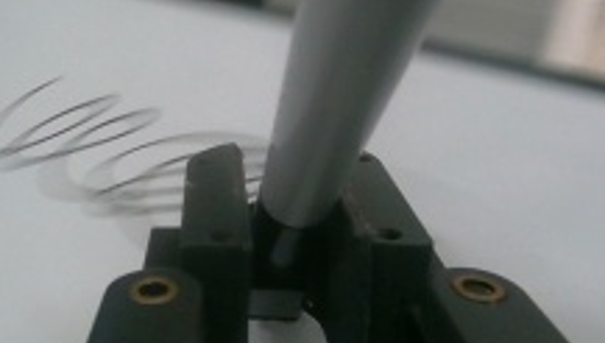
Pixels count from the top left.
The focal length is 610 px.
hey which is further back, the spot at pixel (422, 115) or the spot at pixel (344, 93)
The more distant is the spot at pixel (422, 115).
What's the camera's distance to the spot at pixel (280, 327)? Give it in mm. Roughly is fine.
The spot at pixel (280, 327) sits about 97 mm away.
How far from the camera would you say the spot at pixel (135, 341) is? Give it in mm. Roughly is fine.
About 61 mm.
